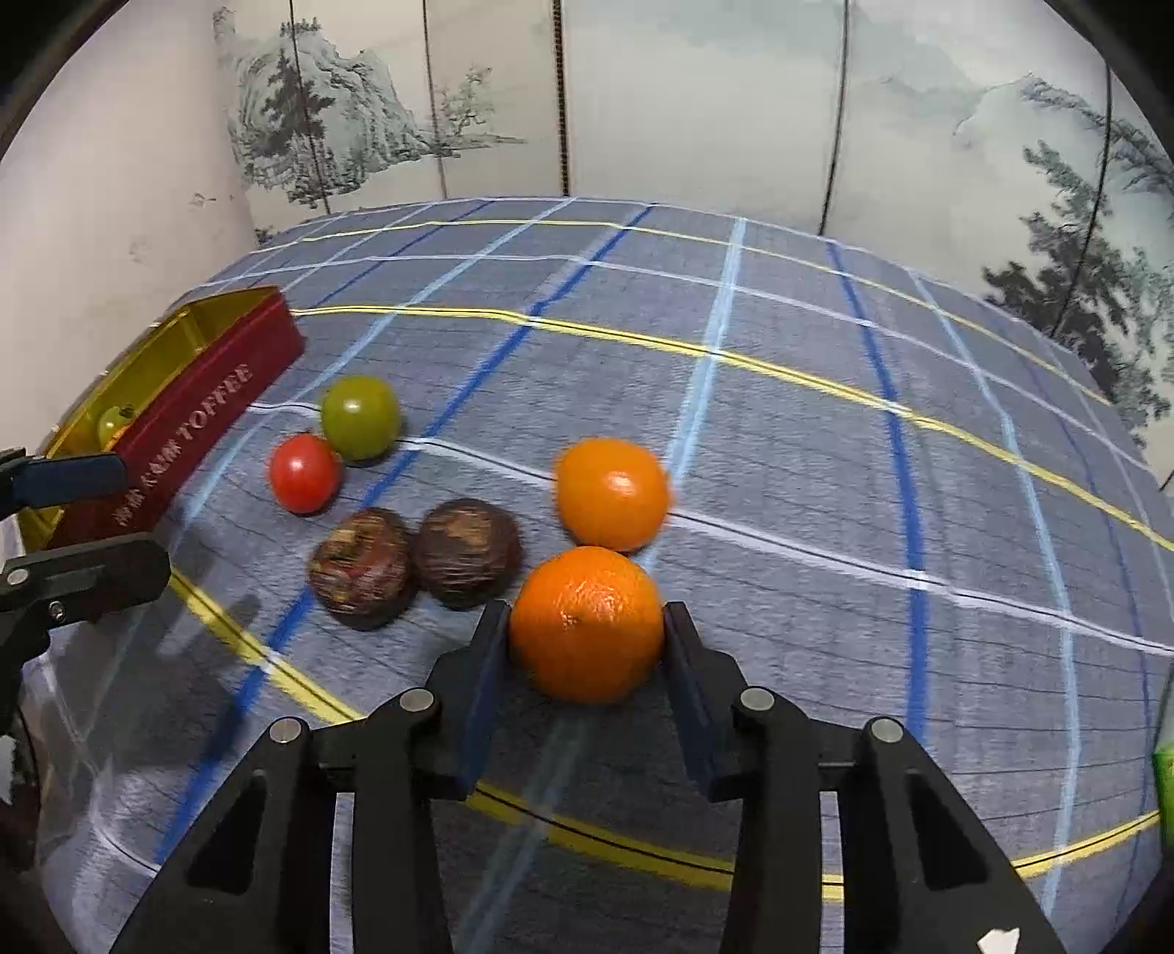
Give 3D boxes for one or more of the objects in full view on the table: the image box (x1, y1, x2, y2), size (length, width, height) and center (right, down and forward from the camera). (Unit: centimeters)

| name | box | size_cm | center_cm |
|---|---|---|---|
| dark brown round fruit | [307, 508, 415, 630] | [3.6, 2.9, 2.4] | [-6.7, 3.1, 12.8] |

